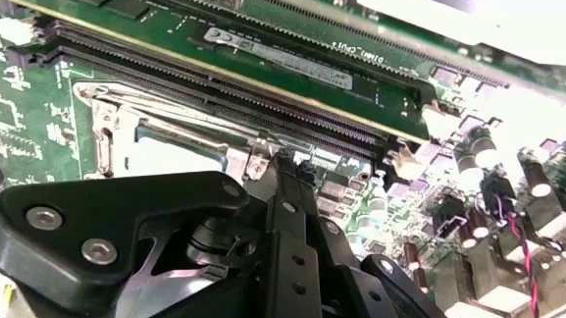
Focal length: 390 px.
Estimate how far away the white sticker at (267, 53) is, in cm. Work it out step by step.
Actual size ≈ 4.8 cm
Opposite edges: (206, 32), (352, 83)
Apparent size = √((352 - 206)² + (83 - 32)²) = 155 px
Depth = focal length × actual size / apparent size = 390 × 4.8 / 155 = 12.1 cm
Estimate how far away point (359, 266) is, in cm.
11.6
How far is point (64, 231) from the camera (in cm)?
7.2
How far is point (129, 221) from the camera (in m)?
0.083
